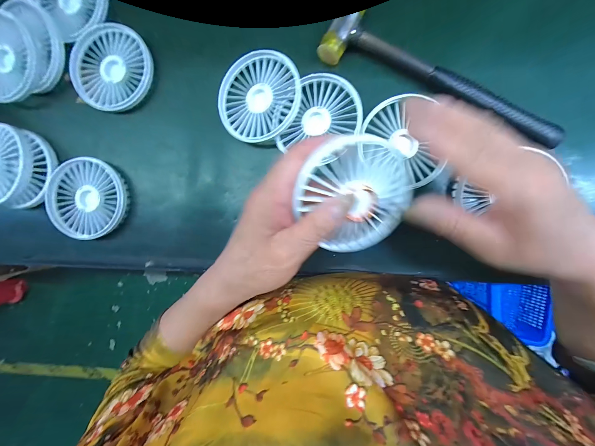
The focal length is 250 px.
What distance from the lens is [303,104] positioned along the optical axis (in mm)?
256

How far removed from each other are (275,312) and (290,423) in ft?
0.245

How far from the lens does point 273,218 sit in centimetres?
16.2

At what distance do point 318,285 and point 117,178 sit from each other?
25.2 cm

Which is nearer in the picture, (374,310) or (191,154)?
(374,310)

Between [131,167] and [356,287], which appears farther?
[131,167]

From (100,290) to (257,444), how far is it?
147.3cm

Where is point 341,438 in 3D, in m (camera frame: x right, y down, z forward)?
(0.022, 0.107, 0.124)

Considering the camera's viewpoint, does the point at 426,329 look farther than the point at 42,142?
No

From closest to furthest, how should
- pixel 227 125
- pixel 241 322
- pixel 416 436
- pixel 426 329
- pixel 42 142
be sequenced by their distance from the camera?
pixel 416 436 → pixel 426 329 → pixel 241 322 → pixel 227 125 → pixel 42 142

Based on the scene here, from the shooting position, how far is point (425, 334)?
0.176m

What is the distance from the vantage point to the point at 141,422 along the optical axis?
0.157m

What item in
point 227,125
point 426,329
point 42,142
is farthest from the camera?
point 42,142

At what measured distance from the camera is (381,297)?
20.4 cm

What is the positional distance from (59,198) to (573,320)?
53.2 cm

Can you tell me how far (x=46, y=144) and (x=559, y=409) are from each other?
517mm

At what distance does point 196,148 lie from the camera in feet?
0.907

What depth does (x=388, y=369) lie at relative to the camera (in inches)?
6.19

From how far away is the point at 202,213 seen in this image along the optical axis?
0.922ft

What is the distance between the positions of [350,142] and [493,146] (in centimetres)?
8.2

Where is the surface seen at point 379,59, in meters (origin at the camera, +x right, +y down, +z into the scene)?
(0.082, -0.165, 0.252)

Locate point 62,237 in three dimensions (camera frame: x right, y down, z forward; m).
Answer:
(-0.262, 0.016, 0.279)

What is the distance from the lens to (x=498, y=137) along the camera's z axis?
0.148 meters
